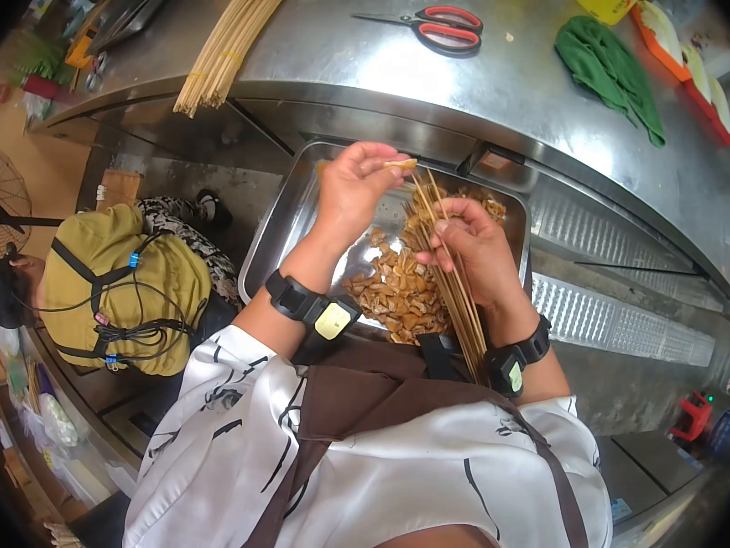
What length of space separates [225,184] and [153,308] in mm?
764

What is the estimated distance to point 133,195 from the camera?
739 millimetres

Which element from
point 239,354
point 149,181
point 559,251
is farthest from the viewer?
point 149,181

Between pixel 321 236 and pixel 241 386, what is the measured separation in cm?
16.9

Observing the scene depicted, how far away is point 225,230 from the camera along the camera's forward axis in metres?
1.056

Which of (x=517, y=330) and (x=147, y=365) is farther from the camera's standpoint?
(x=147, y=365)

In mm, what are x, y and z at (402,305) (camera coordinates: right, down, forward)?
(50, 43, 379)

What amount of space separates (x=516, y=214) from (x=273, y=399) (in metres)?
0.418

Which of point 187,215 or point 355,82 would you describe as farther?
point 187,215

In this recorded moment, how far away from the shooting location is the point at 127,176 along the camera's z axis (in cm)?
73.6

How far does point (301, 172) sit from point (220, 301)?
38.6 cm

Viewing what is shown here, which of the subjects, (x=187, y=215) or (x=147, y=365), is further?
(x=187, y=215)

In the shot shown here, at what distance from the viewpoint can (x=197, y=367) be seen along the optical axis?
0.246 meters

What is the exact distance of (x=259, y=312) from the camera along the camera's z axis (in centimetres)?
27.8

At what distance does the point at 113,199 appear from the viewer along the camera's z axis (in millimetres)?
739

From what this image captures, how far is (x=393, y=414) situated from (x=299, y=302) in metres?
0.147

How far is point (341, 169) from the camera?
0.273 m

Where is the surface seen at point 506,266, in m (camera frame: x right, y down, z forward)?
(0.141, -0.007, 0.256)

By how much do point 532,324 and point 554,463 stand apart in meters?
0.154

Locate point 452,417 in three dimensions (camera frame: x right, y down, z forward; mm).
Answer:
(61, 101, 172)

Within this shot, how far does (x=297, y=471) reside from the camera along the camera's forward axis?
0.465 ft

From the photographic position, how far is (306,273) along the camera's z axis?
0.901ft

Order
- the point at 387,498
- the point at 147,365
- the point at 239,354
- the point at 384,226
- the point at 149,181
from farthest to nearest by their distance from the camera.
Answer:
1. the point at 149,181
2. the point at 147,365
3. the point at 384,226
4. the point at 239,354
5. the point at 387,498
